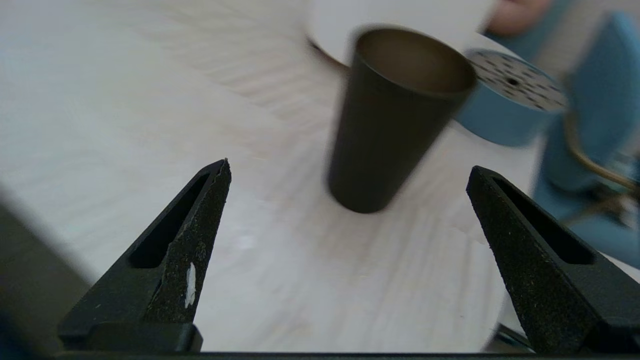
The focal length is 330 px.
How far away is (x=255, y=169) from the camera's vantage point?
0.27 meters

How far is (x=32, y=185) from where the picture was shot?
0.22 m

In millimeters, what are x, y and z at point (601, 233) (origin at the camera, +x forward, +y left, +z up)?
(820, -706, -124)

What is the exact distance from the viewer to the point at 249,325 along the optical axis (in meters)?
0.19

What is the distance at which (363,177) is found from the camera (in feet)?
0.77

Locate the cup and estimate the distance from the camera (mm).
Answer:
[395, 120], 190 mm

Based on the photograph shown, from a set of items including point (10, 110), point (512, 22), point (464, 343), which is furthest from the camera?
point (512, 22)

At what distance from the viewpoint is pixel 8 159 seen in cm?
23.2

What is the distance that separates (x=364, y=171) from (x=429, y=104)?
2.67 inches

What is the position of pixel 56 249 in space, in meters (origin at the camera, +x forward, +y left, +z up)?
(0.199, 0.164, -0.040)

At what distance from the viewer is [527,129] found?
0.34 meters

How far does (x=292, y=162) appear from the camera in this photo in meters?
0.28

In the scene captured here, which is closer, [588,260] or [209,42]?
[588,260]

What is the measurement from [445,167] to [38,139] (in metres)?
0.35

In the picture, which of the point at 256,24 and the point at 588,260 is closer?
the point at 588,260

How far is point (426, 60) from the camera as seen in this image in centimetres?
22.4

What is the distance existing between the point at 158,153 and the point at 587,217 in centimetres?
96.0
